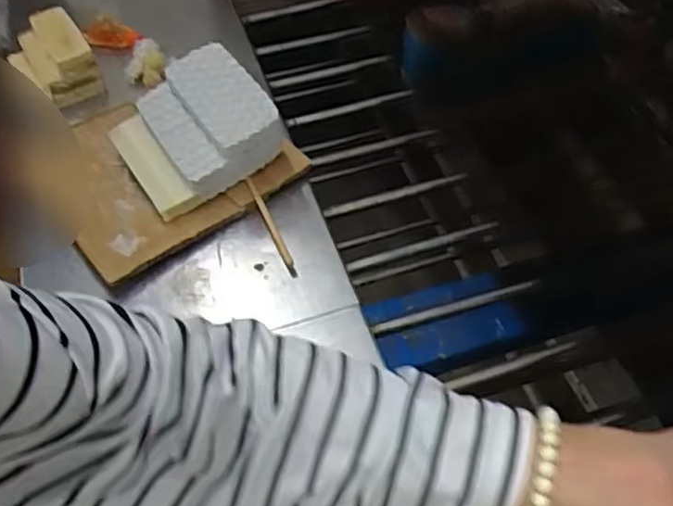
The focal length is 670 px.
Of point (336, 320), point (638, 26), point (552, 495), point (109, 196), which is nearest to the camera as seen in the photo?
point (552, 495)

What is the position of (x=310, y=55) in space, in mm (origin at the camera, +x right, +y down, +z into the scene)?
(-30, -228, 773)

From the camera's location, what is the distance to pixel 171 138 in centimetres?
53.6

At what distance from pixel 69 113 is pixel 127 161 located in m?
0.139

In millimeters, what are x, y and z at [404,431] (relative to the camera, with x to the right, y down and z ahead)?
(34, 89, 333)

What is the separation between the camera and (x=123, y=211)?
538 millimetres

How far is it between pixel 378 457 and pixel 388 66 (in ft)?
1.710

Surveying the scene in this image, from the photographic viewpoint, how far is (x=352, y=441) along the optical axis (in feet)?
1.111

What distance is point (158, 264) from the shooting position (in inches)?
20.22

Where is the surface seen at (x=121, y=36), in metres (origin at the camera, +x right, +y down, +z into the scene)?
(-0.215, -0.217, 0.675)

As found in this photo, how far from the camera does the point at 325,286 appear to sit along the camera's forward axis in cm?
50.3

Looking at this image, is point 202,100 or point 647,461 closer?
point 647,461

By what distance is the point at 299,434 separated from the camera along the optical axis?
33.6cm

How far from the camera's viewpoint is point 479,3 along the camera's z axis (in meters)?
0.692

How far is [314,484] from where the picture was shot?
1.138 ft

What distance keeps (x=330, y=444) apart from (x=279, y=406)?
33 mm

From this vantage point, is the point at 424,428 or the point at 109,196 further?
the point at 109,196

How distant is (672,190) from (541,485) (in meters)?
0.844

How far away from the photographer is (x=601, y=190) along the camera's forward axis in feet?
3.379

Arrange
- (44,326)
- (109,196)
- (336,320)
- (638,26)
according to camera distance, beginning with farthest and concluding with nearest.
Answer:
(638,26), (109,196), (336,320), (44,326)

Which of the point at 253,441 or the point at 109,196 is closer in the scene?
the point at 253,441

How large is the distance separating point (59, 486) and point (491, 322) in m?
0.451

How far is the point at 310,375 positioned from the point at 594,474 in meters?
0.144
